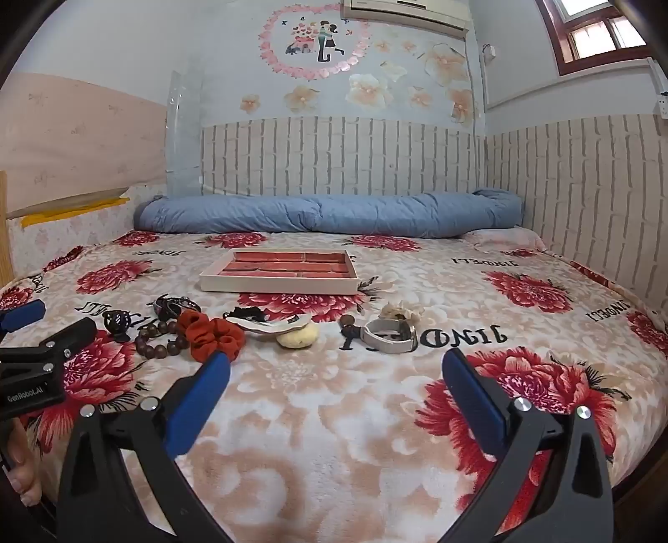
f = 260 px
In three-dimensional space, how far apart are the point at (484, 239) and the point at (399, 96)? About 100.9 cm, straight-line.
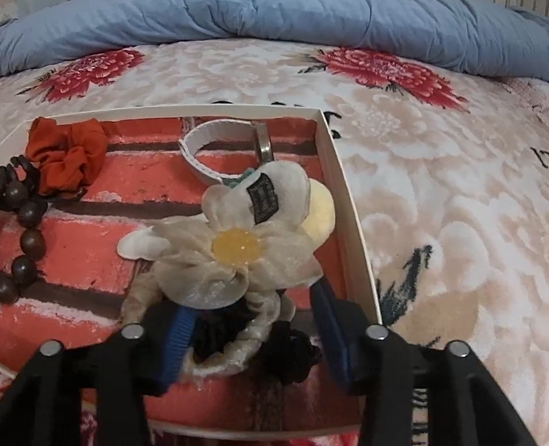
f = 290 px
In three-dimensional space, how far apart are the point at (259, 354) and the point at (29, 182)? About 20.3 cm, straight-line.
